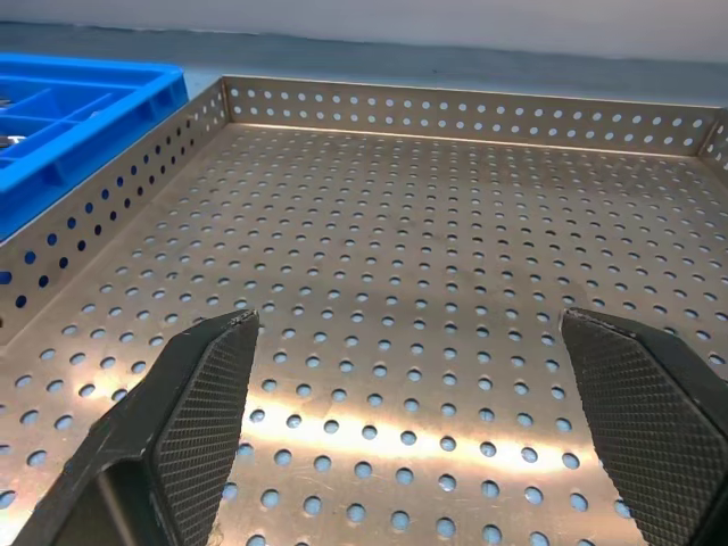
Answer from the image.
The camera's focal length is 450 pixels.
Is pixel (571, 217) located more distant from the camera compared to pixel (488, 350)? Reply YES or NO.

YES

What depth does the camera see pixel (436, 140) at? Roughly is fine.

I'd estimate 41 centimeters.

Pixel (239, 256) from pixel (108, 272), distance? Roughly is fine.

That's roughly 7 centimeters.

